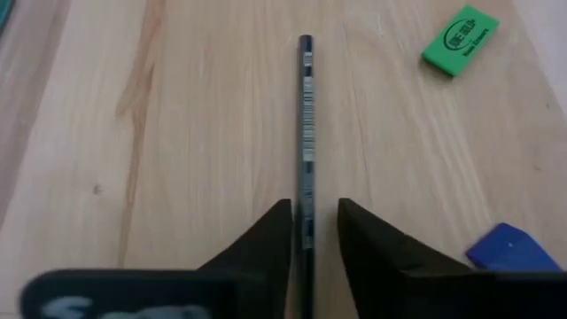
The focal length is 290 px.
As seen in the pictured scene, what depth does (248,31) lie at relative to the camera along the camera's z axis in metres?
0.120

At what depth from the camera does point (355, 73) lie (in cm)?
11.7

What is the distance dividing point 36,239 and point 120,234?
26 mm

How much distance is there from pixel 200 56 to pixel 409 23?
92mm

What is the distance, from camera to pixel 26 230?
0.091m

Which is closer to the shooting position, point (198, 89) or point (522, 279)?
point (522, 279)

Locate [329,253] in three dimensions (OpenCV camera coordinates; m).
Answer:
(0.015, 0.030, 0.093)

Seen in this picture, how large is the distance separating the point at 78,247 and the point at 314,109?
93 millimetres

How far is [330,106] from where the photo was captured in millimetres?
111

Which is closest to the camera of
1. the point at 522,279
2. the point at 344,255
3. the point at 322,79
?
the point at 522,279

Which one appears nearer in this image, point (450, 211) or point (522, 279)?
point (522, 279)

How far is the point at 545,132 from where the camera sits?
0.113 m

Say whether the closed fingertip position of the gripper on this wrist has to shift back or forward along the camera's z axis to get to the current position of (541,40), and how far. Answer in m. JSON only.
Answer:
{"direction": "forward", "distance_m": 0.018}

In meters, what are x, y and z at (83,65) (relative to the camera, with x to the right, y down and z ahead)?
(-0.079, -0.038, 0.111)

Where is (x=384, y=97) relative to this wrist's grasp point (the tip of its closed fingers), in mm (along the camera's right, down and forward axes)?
(29, -44, 5)

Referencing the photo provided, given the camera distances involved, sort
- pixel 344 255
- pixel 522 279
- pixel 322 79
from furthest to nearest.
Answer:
pixel 322 79 > pixel 344 255 > pixel 522 279

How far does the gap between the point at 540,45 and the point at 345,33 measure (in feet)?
0.288

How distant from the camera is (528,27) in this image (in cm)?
12.9

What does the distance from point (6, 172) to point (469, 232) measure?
0.160 meters

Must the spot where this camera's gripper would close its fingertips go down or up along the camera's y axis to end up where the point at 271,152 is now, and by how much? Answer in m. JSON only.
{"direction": "up", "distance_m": 0.021}

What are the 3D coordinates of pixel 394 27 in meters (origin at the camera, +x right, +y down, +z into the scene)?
(0.049, -0.059, 0.125)

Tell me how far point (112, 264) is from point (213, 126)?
0.184ft

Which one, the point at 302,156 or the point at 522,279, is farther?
the point at 302,156

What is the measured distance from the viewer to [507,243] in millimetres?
94

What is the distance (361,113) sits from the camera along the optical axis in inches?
4.37

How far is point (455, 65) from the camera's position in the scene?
11.7cm

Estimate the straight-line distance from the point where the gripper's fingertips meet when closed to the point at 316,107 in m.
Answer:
0.039
